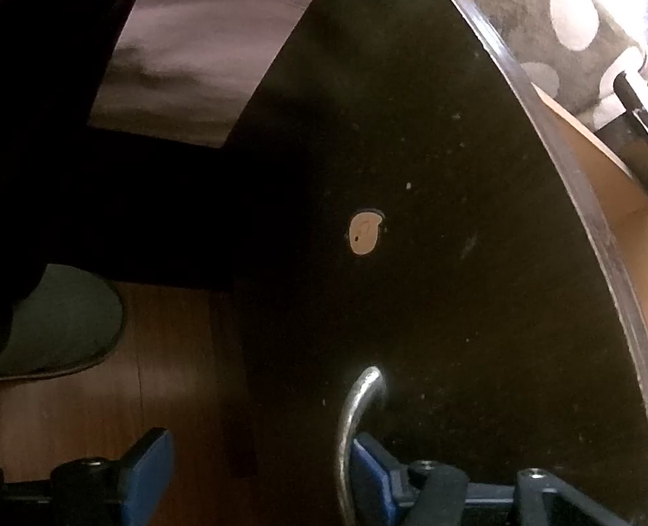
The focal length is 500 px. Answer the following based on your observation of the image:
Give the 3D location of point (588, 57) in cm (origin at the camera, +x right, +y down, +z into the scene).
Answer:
(20.6, -16.2, 32.1)

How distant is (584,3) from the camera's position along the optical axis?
29.2 cm

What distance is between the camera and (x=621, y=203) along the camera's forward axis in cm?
30.4

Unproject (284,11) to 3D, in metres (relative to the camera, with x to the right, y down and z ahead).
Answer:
(-0.018, -0.142, 0.254)

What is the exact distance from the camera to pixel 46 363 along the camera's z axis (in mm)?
383

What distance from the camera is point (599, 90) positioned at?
0.345m

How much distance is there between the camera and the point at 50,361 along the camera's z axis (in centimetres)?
38.5

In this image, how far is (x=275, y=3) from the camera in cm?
24.9

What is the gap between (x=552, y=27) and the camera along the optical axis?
29.7 centimetres

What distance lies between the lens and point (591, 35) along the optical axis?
309 mm

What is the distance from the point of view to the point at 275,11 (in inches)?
9.93
